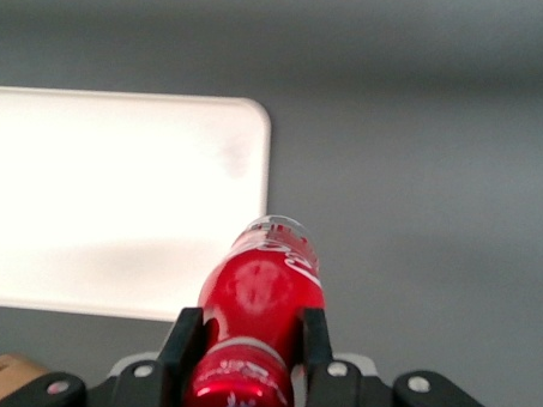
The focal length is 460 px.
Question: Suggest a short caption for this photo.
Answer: Robot gripper at work near a tray

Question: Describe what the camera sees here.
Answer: A black gripper holds a shiny item at the bottom of the view, above a plain grey surface. A pale, brightly lit tray with rounded corners lies to the left, and part of a tan object shows in the lower left corner.

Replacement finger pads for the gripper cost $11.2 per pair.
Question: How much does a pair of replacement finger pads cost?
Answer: A pair of replacement finger pads costs $11.2.

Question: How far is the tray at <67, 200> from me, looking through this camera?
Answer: 56.1 cm.

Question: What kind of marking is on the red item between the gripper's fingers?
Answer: White lettering and lines

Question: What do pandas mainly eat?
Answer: Bamboo

